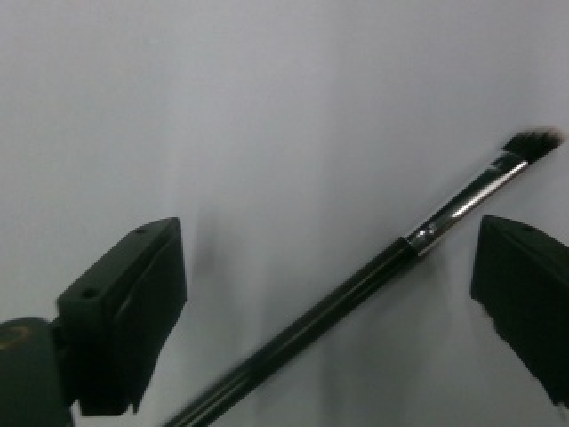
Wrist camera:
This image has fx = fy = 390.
The surface at (488, 104) sits deeper in the scene than the surface at (546, 315), by 4.8 cm.
Along the camera's viewing axis, the surface at (301, 395) is 10.9 cm out.
The vector from the surface at (285, 264) to the surface at (20, 280) has a length of 7.9 cm.
The depth at the black-handled makeup brush at (342, 303) is 11.0 cm.
The camera's distance to the surface at (331, 321) comes out to 10.9 cm.
The real-world distance between the surface at (546, 315) and the black-handled makeup brush at (342, 303) is approximately 5.2 cm.
